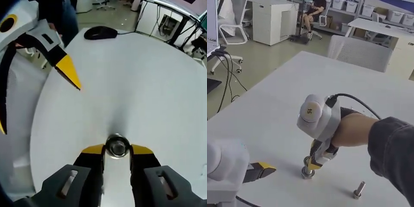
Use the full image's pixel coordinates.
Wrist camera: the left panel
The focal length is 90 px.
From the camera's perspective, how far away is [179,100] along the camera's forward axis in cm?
18.0

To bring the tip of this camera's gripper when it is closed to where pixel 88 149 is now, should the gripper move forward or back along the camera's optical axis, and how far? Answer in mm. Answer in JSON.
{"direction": "back", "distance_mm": 36}

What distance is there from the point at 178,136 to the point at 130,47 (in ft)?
0.927

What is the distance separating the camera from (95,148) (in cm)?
9.2

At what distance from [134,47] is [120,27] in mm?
1947

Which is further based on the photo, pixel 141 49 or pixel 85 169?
pixel 141 49

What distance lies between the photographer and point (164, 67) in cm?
20.7

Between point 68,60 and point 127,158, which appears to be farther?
point 127,158

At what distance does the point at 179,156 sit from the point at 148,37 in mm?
408

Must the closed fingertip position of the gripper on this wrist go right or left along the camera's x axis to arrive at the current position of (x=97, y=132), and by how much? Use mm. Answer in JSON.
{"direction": "left", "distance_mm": 31}

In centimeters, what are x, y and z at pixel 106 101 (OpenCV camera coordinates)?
(0.6, -0.4, 19.3)

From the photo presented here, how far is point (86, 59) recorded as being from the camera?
22.8cm

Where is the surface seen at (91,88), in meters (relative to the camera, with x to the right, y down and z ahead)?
(-0.026, -0.033, 0.204)

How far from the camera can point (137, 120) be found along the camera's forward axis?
17.8cm

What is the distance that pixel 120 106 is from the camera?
0.618 ft

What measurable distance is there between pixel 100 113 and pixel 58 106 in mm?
104

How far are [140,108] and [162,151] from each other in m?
0.115

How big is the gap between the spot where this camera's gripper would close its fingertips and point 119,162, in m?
0.068

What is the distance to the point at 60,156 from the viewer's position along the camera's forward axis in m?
0.168

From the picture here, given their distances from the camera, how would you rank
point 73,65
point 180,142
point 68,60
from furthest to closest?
point 73,65, point 180,142, point 68,60

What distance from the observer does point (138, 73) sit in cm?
20.6

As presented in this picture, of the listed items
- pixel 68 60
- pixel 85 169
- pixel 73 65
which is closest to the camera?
pixel 85 169

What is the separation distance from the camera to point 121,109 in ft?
0.611

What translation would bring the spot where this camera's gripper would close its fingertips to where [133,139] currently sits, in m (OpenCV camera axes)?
(0.041, 0.009, 0.045)

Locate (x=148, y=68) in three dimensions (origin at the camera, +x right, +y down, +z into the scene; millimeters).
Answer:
(117, -94, 208)

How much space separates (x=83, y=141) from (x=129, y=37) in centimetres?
34.4
